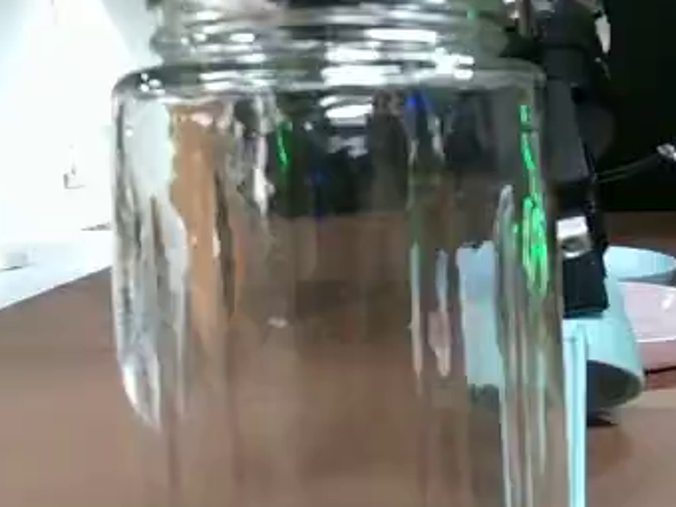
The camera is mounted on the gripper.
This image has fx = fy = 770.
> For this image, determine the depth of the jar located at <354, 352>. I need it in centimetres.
10.8 centimetres
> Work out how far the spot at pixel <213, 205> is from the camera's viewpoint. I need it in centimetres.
10.7 centimetres
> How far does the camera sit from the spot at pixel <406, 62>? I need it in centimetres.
10.7 centimetres
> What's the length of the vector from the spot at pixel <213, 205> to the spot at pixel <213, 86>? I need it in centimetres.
1.6 centimetres
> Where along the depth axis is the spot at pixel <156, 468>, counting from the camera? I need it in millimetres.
113 millimetres
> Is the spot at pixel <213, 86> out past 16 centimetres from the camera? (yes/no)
no
